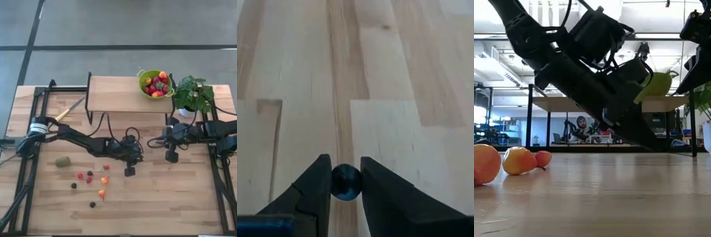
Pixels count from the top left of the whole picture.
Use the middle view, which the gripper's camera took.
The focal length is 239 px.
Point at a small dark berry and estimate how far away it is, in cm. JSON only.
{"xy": [346, 181], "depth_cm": 9.5}
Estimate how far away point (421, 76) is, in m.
0.168
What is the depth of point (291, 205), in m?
0.063
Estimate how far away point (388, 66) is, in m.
0.172
